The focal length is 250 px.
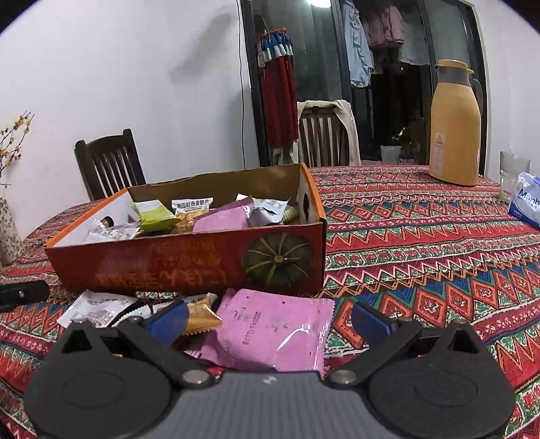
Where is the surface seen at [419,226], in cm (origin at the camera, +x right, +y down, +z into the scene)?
(20.8, -2.5, 30.8)

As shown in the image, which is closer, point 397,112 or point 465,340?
point 465,340

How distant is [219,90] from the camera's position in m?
1.60

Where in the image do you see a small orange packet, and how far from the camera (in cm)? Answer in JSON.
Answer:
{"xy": [201, 316], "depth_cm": 15.9}

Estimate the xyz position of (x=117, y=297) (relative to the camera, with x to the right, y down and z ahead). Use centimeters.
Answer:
(-15.4, 5.3, 21.5)

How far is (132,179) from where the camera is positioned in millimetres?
1076

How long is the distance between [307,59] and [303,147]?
868mm

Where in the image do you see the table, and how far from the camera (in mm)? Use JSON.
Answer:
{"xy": [422, 243], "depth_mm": 270}

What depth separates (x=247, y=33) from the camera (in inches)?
53.53

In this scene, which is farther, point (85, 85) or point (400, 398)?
point (85, 85)

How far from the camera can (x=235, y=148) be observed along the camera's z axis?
1.83 meters

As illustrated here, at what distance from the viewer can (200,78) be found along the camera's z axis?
1533mm

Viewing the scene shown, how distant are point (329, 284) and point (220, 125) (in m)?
1.82

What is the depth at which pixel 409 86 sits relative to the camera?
2.75 m

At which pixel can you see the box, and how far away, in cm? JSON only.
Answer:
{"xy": [189, 260], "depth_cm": 20.6}

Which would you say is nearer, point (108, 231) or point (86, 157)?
point (108, 231)

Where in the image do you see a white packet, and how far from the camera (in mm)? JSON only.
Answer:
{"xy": [96, 309], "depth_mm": 204}

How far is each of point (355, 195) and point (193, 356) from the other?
1.259 feet

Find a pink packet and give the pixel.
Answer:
(270, 334)

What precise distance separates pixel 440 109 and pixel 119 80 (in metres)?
1.37

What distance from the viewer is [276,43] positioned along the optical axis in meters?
1.11

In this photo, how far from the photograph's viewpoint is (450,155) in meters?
0.45
